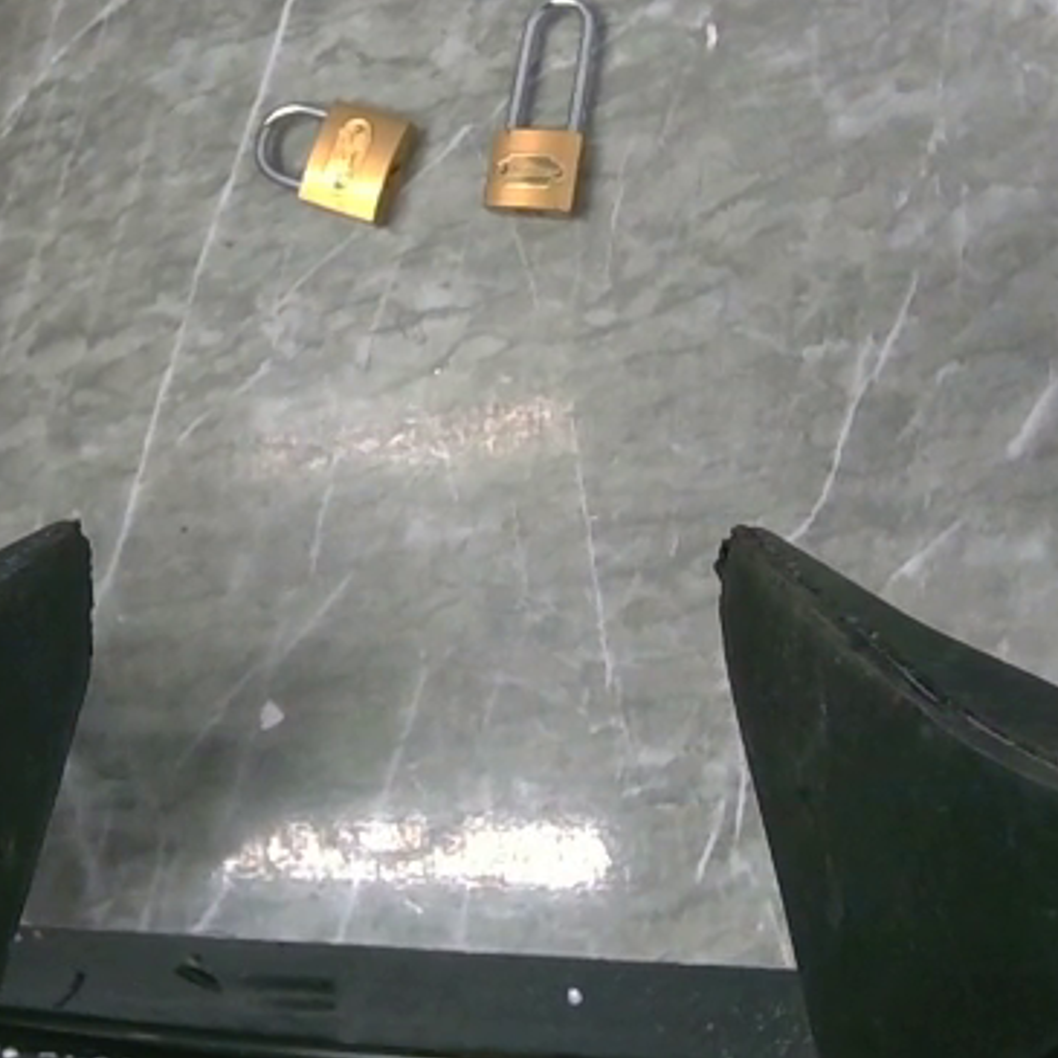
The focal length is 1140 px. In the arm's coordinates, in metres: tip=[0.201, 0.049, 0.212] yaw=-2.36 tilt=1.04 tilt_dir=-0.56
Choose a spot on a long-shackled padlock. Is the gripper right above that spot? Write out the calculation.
Long-shackled padlock: at (543, 146)
Going straight down, the gripper lands at: (690, 542)
Offset right in the image ~ -0.043 m
Offset up in the image ~ 0.126 m
Image right, in the arm's axes = (cos(yaw), sin(yaw)) = (cos(-2.36), sin(-2.36)) = (-0.710, -0.704)
Image up, in the arm's axes = (-sin(yaw), cos(yaw)) = (0.704, -0.710)
Move = offset right * image right + offset up * image up = -0.043 * (-0.710, -0.704) + 0.126 * (0.704, -0.710) = (0.119, -0.059) m
Target = tip + move = (0.201, 0.049) + (0.119, -0.059) = (0.320, -0.010) m
Distance to move = sqrt(0.119**2 + (-0.059)**2) = 0.133 m
Lined up (within 0.02 m)? 0.133 >= 0.02, so no
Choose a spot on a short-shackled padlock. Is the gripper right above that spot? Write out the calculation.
Short-shackled padlock: at (340, 160)
Going straight down, the gripper lands at: (690, 542)
Offset right in the image ~ -0.114 m
Offset up in the image ~ 0.128 m
Image right, in the arm's axes = (cos(yaw), sin(yaw)) = (cos(-2.36), sin(-2.36)) = (-0.710, -0.704)
Image up, in the arm's axes = (-sin(yaw), cos(yaw)) = (0.704, -0.710)
Move = offset right * image right + offset up * image up = -0.114 * (-0.710, -0.704) + 0.128 * (0.704, -0.710) = (0.171, -0.011) m
Target = tip + move = (0.201, 0.049) + (0.171, -0.011) = (0.372, 0.038) m
Distance to move = sqrt(0.171**2 + (-0.011)**2) = 0.171 m
Lined up (within 0.02 m)? 0.171 >= 0.02, so no
